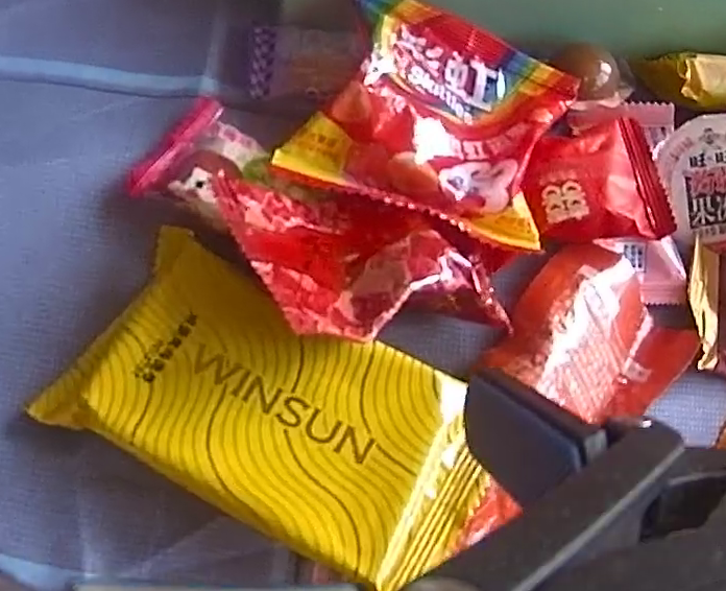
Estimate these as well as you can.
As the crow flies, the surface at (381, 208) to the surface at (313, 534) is 9.8 centimetres.
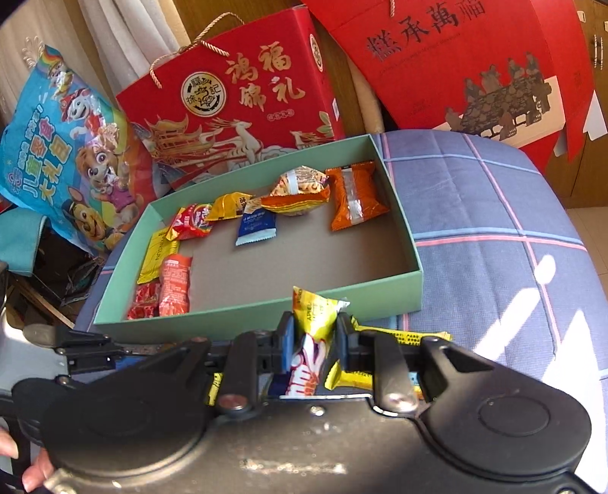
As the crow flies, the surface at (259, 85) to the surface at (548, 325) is 42.9 centimetres.
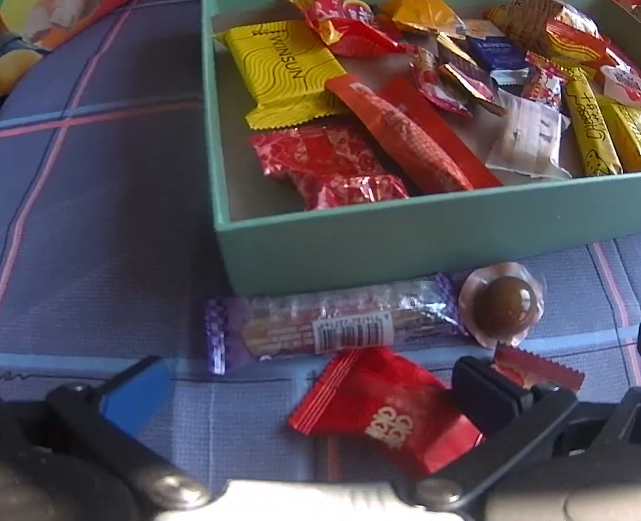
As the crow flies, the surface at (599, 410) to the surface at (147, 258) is 18.8 centimetres.
